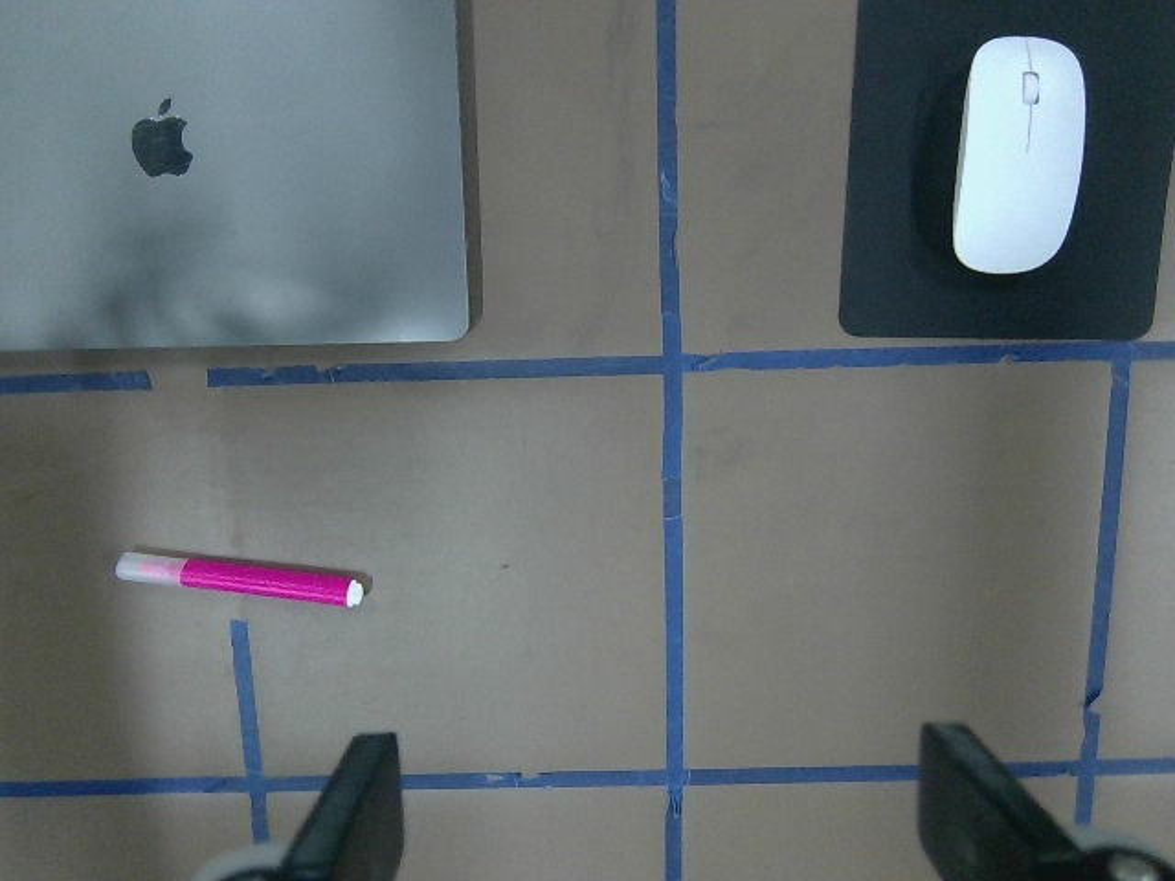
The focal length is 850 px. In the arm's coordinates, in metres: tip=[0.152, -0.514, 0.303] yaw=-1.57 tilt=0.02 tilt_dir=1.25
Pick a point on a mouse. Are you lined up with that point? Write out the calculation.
Mouse: at (1021, 136)
Where the gripper would land: (624, 486)
Gap right in the picture ≈ 0.195 m
Gap up in the picture ≈ 0.173 m
Picture right, in the arm's axes = (cos(yaw), sin(yaw)) = (cos(-1.57), sin(-1.57)) = (0.001, -1.000)
Picture up, in the arm's axes = (-sin(yaw), cos(yaw)) = (1.000, 0.001)
Move = gap right × picture right + gap up × picture up = 0.195 × (0.001, -1.000) + 0.173 × (1.000, 0.001) = (0.173, -0.195) m
Target = tip + move = (0.152, -0.514) + (0.173, -0.195) = (0.325, -0.709) m
Distance to move = √(0.173² + (-0.195)²) = 0.261 m
Lined up (within 0.02 m)? 0.261 ≥ 0.02, so no
